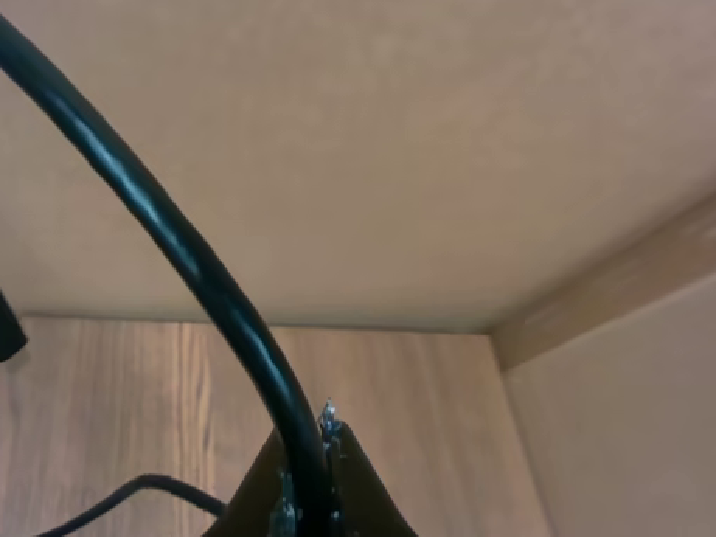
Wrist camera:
How far apart are pixel (x=451, y=259) and pixel (x=142, y=112) in real space, point to point?
(a) 13.0 in (b) 22.6 in

a

How far apart are pixel (x=309, y=51) and pixel (x=336, y=84) in real space, point to point?
(a) 2.0 in (b) 3.5 in (c) 1.1 in (d) 0.7 in

c

How far apart are pixel (x=709, y=177) and pixel (x=403, y=233) in real space, point to point?
(a) 77.3 in (b) 21.0 in (c) 40.3 in (d) 11.0 in

d

